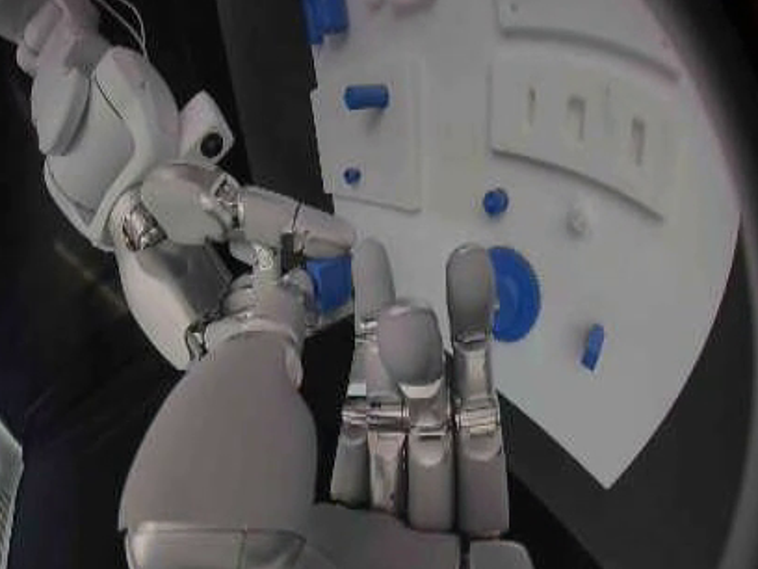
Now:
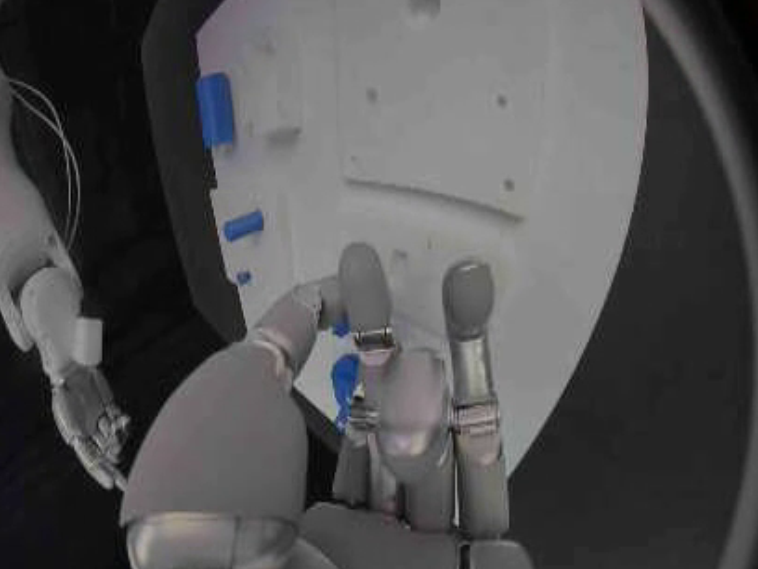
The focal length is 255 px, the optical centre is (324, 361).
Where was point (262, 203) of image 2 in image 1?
[387, 77]
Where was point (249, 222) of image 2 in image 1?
[374, 93]
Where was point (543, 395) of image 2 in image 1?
out of view
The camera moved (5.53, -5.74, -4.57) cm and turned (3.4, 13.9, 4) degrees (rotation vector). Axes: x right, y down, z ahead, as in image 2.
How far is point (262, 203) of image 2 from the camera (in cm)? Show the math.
In image 1: (387, 77)
Lens distortion: too large to triangulate
Depth by eye ≈ 21.0 cm
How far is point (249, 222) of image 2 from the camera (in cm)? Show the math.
In image 1: (374, 93)
Lens distortion: too large to triangulate
Depth by eye ≈ 20.8 cm
